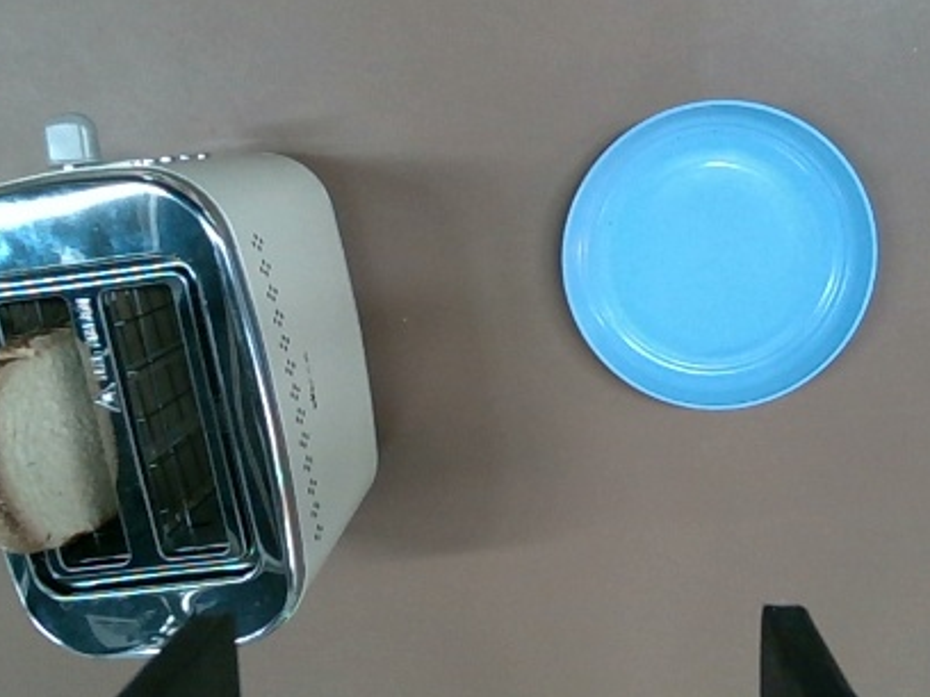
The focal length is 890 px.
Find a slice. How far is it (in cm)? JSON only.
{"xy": [35, 454], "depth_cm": 40.6}
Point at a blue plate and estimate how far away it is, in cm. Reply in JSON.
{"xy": [719, 231], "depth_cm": 57.4}
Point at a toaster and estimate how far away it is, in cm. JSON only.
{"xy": [197, 276], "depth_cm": 41.0}
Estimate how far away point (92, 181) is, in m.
0.404
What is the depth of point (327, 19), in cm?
56.2
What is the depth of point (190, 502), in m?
0.466
